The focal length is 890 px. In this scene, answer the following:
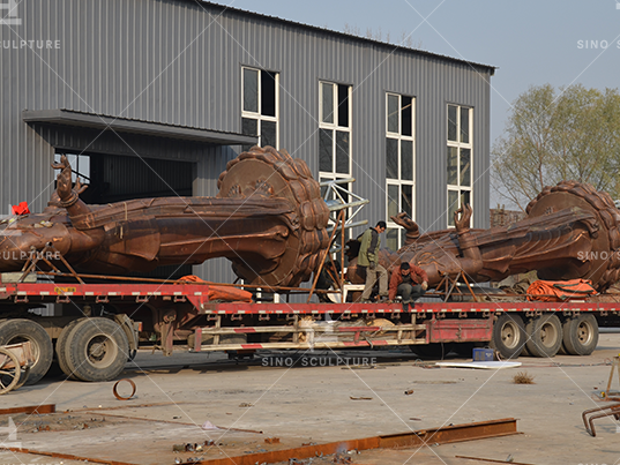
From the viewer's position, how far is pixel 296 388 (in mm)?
15228

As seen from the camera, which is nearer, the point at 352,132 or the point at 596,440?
the point at 596,440

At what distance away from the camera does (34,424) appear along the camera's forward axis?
1064cm

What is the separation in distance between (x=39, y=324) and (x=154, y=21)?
41.6 ft

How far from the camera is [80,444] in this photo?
9221 mm

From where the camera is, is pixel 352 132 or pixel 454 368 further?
pixel 352 132

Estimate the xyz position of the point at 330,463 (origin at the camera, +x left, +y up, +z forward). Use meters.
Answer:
(-0.20, -2.19, 8.38)

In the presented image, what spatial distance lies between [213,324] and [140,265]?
1.93 meters

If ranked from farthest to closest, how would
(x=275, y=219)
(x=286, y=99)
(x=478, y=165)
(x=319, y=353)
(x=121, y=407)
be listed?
(x=478, y=165) → (x=286, y=99) → (x=319, y=353) → (x=275, y=219) → (x=121, y=407)

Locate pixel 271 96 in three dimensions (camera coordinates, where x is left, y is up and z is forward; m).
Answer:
(1.25, 4.48, 29.17)

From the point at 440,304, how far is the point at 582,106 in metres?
40.5

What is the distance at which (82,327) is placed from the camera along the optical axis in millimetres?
16093

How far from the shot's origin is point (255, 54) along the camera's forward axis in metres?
28.6

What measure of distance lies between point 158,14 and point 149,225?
1044 cm

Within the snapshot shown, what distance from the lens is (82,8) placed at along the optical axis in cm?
2438

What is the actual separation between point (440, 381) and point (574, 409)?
4.29m

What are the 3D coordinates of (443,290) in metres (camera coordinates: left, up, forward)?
(-3.67, -1.58, 24.24)

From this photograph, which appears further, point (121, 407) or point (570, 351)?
point (570, 351)

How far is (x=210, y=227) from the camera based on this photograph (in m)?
18.7

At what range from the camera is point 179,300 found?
17612 mm

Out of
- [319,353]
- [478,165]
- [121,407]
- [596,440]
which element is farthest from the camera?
[478,165]

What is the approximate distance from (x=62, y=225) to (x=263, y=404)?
6063mm

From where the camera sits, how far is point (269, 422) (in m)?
10.9
